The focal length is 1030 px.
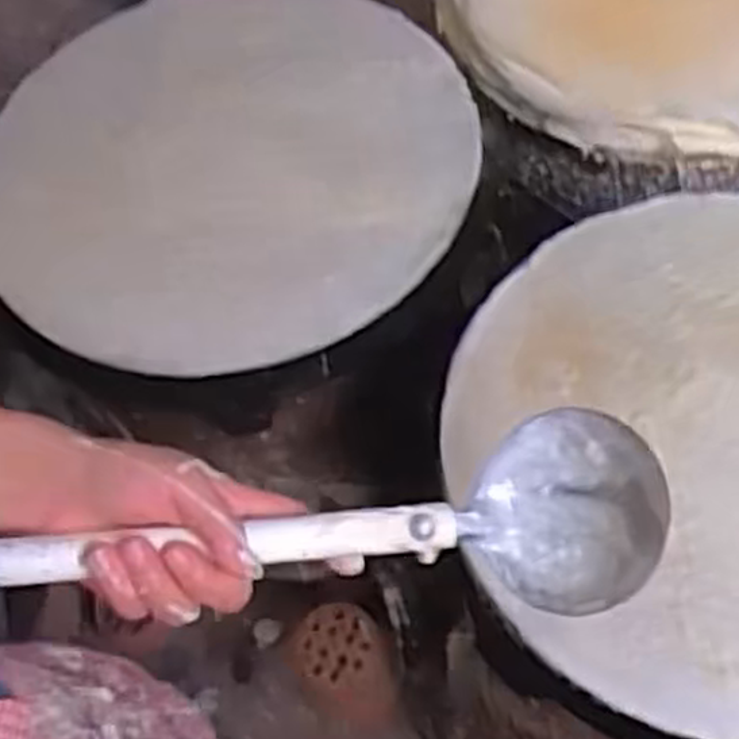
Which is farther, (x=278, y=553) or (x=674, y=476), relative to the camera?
(x=674, y=476)

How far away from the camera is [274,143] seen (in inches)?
33.57

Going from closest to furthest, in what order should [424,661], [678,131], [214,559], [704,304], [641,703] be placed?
1. [214,559]
2. [641,703]
3. [704,304]
4. [678,131]
5. [424,661]

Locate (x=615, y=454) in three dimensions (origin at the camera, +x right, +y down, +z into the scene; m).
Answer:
(0.119, 0.041, 0.499)

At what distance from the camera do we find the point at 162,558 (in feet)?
1.51

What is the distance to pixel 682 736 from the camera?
57.0 cm

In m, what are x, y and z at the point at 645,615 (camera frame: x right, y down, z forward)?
(0.161, 0.144, 0.602)

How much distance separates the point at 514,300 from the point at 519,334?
27 millimetres

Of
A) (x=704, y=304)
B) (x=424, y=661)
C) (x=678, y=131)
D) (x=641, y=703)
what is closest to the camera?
(x=641, y=703)

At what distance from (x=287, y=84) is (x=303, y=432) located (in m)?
0.29

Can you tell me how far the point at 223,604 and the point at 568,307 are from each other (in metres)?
0.34

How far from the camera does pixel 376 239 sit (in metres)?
0.78

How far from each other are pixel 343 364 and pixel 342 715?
678 mm

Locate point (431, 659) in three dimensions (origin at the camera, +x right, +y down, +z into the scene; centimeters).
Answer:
(7.7, 36.0, 128.2)

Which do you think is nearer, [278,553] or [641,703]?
[278,553]

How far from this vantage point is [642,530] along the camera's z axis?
47.8 cm

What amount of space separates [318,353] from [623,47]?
42.7 centimetres

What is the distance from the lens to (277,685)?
4.596 ft

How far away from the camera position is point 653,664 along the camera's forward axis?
58.9 cm

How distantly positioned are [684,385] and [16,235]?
0.52 m

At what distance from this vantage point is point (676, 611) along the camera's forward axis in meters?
0.60

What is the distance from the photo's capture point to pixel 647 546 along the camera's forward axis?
0.47m

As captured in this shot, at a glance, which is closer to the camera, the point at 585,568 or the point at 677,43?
the point at 585,568
